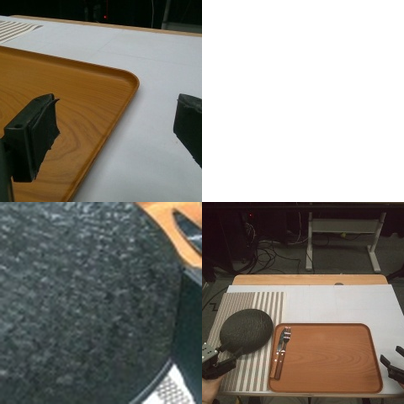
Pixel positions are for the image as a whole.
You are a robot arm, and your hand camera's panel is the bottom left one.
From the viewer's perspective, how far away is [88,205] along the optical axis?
0.273 meters

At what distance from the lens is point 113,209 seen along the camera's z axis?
270 mm

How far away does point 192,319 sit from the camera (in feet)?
0.362

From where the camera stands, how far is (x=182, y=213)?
0.323 metres

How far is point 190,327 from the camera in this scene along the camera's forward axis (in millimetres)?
111

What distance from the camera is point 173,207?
331 millimetres
